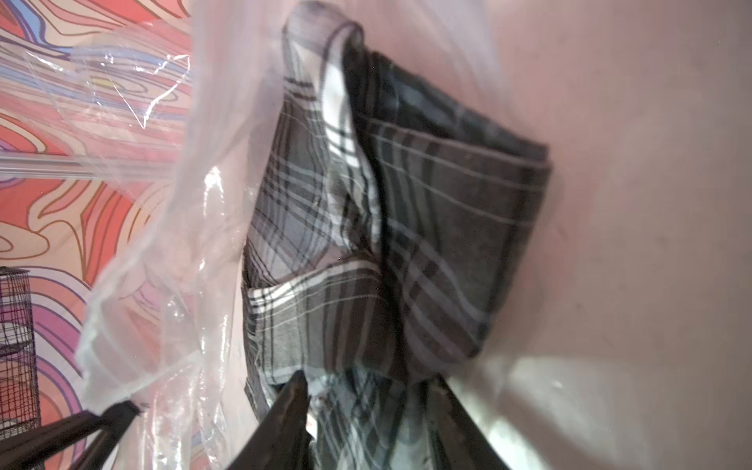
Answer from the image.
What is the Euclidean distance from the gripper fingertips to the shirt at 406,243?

0.050 metres

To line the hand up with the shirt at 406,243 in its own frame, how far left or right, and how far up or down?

0.013 metres to the right, then 0.044 metres up

